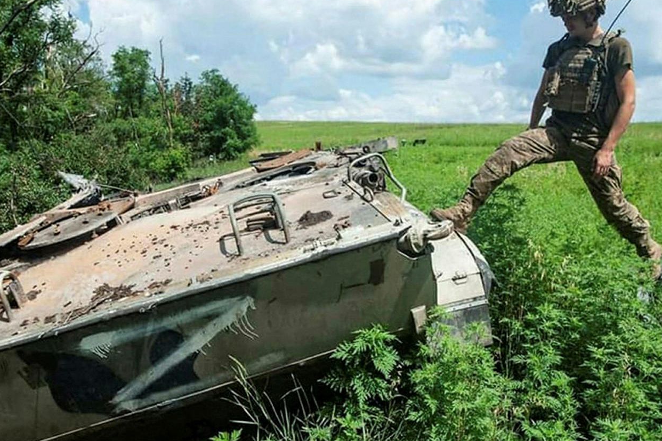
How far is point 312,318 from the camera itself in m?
2.84

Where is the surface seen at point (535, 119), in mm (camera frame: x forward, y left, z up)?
(5018, -1752, 870)

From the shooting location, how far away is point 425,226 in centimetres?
284

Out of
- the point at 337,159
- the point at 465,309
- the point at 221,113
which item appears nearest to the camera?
the point at 465,309

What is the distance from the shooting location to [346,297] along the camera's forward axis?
9.33 ft

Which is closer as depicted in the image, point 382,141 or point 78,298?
point 78,298

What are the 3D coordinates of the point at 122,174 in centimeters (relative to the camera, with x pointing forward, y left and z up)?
(1887, 648, 144)

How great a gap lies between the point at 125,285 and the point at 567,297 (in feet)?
8.32

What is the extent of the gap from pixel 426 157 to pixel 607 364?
16.4 metres

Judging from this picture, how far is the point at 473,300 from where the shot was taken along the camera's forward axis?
3261 millimetres

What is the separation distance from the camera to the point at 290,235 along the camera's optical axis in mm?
3030

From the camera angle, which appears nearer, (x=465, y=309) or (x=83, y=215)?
(x=465, y=309)

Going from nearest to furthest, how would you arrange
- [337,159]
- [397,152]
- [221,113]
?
[337,159]
[397,152]
[221,113]

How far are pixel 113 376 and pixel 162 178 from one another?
22.4 m

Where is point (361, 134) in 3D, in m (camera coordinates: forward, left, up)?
(47.73, -2.44, 6.92)

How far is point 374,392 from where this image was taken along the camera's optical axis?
290 centimetres

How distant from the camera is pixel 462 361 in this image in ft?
8.63

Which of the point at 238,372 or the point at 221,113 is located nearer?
the point at 238,372

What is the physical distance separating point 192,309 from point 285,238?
561 mm

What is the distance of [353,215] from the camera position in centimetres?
314

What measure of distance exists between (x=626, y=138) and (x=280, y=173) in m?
19.1

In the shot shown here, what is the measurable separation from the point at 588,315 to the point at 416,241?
48.3 inches

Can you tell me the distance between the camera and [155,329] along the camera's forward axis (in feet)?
8.86
